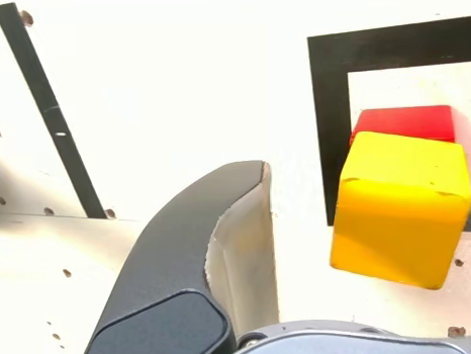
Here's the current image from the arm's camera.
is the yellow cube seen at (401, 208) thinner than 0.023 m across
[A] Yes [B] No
B
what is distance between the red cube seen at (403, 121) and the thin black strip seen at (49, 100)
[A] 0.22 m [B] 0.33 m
A
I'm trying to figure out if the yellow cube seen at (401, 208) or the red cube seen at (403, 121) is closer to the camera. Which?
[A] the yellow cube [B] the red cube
A
